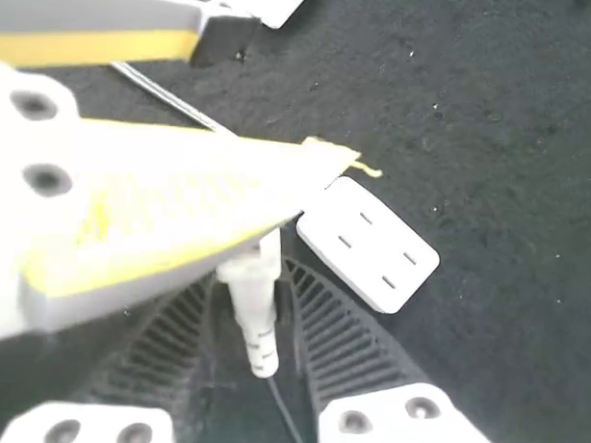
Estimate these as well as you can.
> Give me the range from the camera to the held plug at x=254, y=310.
114 mm
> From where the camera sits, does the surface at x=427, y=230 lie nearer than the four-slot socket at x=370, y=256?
No
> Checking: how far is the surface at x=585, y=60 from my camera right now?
204 mm
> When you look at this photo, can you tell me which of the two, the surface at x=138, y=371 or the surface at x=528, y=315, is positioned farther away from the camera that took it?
The surface at x=528, y=315
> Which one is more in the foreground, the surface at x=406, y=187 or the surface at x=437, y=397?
The surface at x=437, y=397
